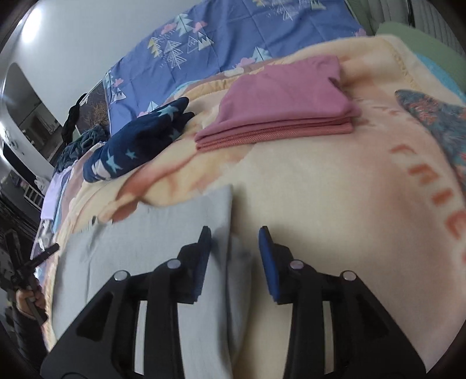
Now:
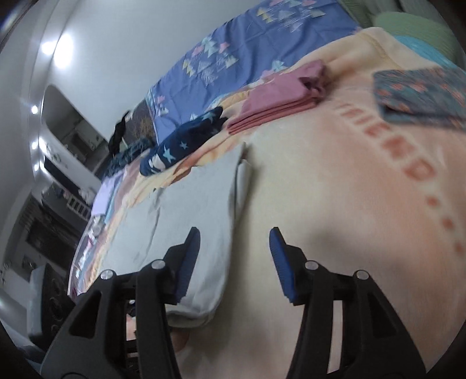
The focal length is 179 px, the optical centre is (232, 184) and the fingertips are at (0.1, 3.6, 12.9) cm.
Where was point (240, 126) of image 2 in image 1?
[219, 140]
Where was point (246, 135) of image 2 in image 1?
[230, 163]
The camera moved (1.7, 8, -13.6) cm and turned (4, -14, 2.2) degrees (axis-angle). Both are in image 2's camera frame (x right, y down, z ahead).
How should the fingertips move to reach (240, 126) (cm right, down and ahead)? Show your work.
Same point in image 1: (219, 140)
Lens distortion: too large to triangulate
Estimated depth: about 34.7 cm
Right of the camera: about 1.6 cm
Down from the camera: about -11.9 cm
From the fingertips = (right, down, depth) - fingertips = (1.6, -11.9, 34.7) - (0.1, 3.6, 12.9) = (1.5, -15.5, 21.8) cm
Between the fingers? no
